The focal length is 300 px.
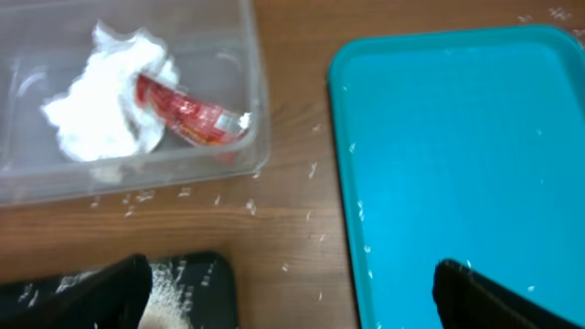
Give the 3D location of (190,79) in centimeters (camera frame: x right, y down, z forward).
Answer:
(-12.8, -10.7, 36.7)

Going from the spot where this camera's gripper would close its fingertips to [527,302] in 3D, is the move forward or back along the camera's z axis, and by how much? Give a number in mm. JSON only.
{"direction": "back", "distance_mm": 30}

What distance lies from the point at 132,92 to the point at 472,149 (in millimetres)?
386

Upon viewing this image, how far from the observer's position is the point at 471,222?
12.34 inches

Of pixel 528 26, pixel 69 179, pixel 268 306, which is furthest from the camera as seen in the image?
pixel 528 26

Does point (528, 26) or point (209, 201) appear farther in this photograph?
point (528, 26)

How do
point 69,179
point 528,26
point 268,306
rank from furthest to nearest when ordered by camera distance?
1. point 528,26
2. point 69,179
3. point 268,306

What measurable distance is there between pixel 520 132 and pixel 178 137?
1.291 feet

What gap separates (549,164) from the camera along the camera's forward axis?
329 mm

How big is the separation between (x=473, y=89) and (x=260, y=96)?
0.26 meters

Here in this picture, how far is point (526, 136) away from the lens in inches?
13.30

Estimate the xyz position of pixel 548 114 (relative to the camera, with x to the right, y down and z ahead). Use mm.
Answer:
(299, -60, 345)

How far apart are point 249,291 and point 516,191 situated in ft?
1.01

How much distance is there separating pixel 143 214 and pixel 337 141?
227mm

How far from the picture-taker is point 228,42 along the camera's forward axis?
0.38m

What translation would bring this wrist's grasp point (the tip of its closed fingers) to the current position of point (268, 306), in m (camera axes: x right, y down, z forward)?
(-0.025, 0.107, 0.201)

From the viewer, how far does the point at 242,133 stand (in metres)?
0.33

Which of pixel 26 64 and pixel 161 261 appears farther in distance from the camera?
pixel 26 64

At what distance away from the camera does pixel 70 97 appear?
0.34 m

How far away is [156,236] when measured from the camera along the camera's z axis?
0.32 metres

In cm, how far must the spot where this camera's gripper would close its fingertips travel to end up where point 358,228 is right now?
22.8

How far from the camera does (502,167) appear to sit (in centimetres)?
32.9

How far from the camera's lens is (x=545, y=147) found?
13.16 inches

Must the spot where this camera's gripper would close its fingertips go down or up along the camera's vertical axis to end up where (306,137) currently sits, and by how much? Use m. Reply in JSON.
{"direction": "up", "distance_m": 0.066}

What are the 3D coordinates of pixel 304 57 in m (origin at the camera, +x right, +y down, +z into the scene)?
(0.014, -0.138, 0.376)

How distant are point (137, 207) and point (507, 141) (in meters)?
0.42

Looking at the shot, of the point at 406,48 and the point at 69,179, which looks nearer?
the point at 69,179
